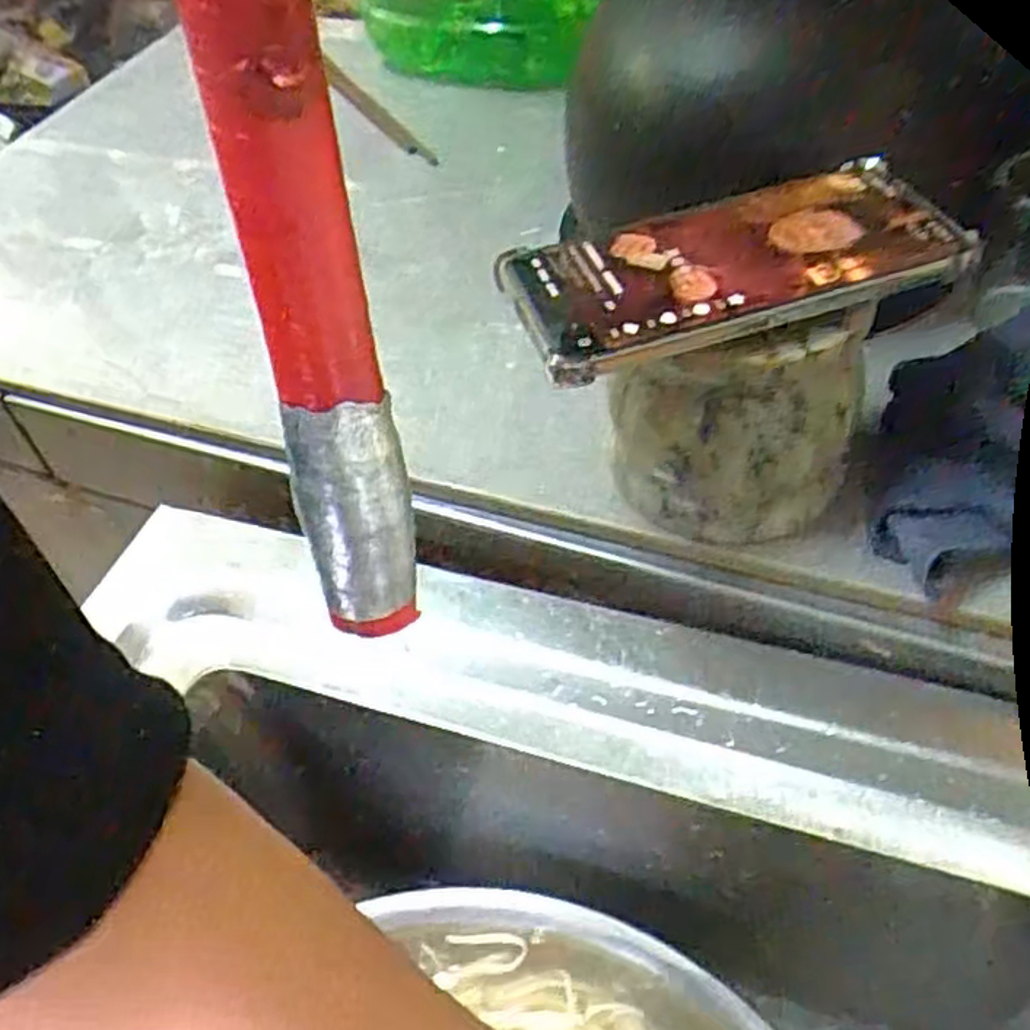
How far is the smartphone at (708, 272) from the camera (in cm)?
35.3
